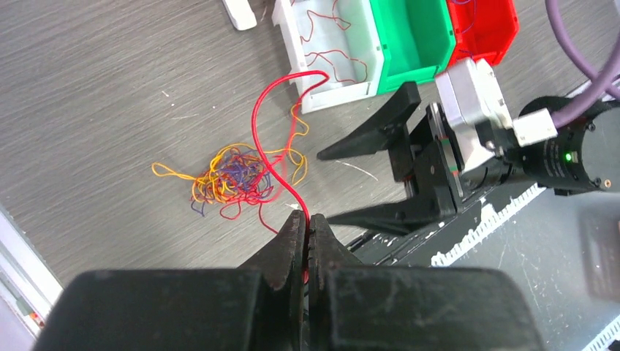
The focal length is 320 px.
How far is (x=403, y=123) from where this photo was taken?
0.937 ft

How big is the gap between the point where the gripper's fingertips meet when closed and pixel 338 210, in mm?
365

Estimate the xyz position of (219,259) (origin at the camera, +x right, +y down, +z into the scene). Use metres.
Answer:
(-0.133, 0.122, 0.466)

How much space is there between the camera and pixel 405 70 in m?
0.526

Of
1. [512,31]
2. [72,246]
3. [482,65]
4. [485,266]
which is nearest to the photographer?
[482,65]

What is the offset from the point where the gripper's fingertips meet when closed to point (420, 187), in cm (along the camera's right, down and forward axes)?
(9.8, -0.9, 12.3)

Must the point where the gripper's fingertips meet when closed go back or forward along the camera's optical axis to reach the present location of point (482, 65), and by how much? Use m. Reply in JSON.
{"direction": "forward", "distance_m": 0.046}

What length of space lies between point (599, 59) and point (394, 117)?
25.99 inches

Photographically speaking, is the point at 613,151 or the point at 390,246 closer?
the point at 613,151

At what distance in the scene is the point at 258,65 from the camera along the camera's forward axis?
47.1 cm

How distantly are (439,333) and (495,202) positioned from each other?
2.104 ft

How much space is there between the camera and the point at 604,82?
0.160 metres

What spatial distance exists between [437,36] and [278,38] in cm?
24.2

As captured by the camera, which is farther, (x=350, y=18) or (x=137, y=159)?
(x=350, y=18)

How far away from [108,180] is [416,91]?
0.406 m

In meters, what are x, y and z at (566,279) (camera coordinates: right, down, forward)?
(0.514, 0.205, 0.626)

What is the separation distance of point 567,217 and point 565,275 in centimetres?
11.6

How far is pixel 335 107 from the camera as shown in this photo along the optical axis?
50.3cm

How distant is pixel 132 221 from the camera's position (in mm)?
436

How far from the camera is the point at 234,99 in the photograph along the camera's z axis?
464 mm

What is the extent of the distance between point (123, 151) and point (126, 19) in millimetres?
180

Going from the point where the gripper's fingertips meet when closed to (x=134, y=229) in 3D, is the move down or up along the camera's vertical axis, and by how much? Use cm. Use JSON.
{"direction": "down", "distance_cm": 5.4}

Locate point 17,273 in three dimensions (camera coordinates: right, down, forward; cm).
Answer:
(-39.0, 12.7, 41.7)

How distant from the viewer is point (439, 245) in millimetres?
552

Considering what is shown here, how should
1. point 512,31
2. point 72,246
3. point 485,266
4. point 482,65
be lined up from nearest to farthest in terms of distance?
1. point 482,65
2. point 72,246
3. point 512,31
4. point 485,266

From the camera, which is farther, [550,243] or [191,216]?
[550,243]

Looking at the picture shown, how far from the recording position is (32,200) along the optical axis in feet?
1.331
